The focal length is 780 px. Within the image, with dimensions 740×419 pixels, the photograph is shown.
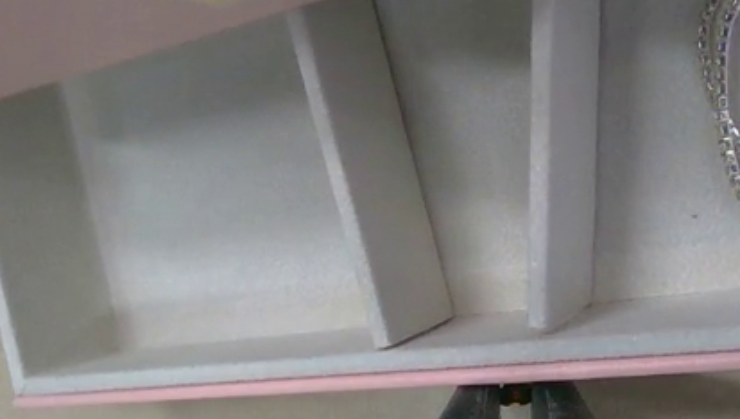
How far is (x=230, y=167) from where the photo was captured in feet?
0.579

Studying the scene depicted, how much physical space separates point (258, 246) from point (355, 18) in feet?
0.182

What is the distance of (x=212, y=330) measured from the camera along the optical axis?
18.4 centimetres

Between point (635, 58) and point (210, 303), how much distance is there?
107mm

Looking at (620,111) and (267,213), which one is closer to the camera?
(620,111)

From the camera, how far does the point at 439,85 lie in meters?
0.148

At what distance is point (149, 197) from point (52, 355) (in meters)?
0.041

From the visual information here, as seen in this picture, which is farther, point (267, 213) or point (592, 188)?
point (267, 213)

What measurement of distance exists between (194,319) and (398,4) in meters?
0.085

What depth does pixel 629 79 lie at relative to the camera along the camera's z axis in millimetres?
131

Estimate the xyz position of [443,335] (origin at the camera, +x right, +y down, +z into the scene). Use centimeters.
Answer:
(1.3, 2.2, 13.8)

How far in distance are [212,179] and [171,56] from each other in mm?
27

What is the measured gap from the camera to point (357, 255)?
137mm

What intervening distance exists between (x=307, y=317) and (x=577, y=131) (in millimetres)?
74

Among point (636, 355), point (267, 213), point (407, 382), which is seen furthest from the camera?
point (267, 213)

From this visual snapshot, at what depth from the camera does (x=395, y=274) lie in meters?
0.141

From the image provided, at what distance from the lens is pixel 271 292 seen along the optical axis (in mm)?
174

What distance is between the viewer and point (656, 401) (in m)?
0.137

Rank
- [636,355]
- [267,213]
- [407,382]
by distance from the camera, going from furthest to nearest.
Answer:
[267,213]
[407,382]
[636,355]

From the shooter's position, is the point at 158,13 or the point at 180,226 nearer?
the point at 158,13

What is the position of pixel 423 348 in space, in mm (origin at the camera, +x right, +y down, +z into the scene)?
(9, 23, 131)

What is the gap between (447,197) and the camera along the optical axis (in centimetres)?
14.9

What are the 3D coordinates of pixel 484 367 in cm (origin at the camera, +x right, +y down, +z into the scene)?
(1.8, 2.5, 12.3)
